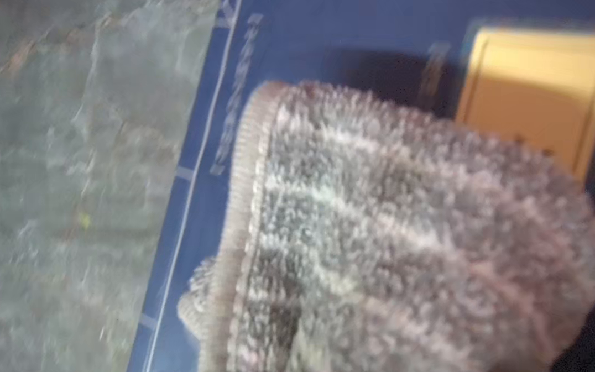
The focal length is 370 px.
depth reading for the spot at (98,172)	7 in
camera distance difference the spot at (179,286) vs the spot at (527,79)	2 in
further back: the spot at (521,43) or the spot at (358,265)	the spot at (521,43)
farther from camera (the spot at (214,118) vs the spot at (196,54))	the spot at (196,54)
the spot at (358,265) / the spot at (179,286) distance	3 in
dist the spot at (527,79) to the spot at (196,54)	5 in
